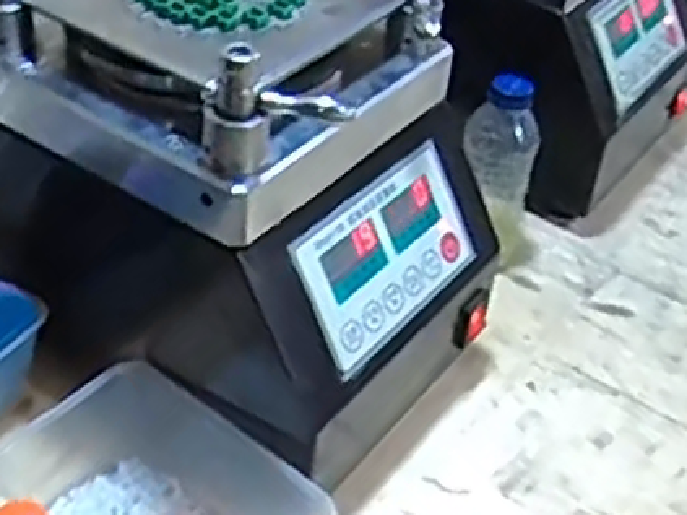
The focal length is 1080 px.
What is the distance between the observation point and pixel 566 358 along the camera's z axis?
2.699 feet

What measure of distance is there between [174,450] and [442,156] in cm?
25.4

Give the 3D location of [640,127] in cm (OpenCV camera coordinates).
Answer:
(29.5, -12.9, 106.4)

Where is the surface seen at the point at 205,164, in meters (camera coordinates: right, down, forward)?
(-0.072, -0.049, 0.564)

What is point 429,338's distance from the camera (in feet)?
2.46

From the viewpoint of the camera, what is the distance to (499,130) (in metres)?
0.82

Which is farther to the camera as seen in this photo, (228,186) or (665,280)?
(665,280)

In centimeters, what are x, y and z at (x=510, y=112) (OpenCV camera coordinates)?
(12.7, -11.0, 81.7)

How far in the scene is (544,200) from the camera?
956mm

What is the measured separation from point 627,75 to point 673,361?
0.24 m

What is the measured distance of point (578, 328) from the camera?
85.3cm

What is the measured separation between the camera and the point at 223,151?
1.831ft

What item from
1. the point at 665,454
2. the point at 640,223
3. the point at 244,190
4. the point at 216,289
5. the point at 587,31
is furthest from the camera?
the point at 640,223

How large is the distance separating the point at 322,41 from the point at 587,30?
1.067 feet

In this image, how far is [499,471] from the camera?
73.9cm

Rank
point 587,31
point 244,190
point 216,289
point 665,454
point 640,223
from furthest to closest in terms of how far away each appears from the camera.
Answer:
1. point 640,223
2. point 587,31
3. point 665,454
4. point 216,289
5. point 244,190

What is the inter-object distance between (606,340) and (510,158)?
0.16 metres

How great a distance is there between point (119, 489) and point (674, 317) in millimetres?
463

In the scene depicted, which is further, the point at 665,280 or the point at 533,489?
the point at 665,280

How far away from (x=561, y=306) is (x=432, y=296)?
0.21 metres

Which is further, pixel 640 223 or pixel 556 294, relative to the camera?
pixel 640 223

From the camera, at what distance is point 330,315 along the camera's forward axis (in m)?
0.62

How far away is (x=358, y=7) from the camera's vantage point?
66.2 centimetres
